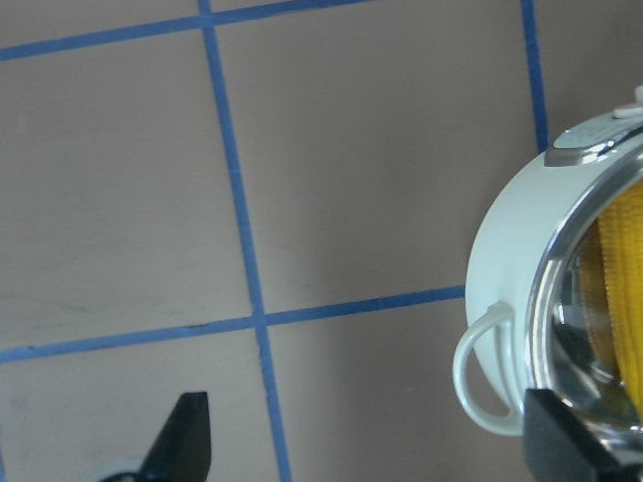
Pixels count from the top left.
Looking at this frame, how far are the fingertips from the corn at (x=636, y=226)?
23.1cm
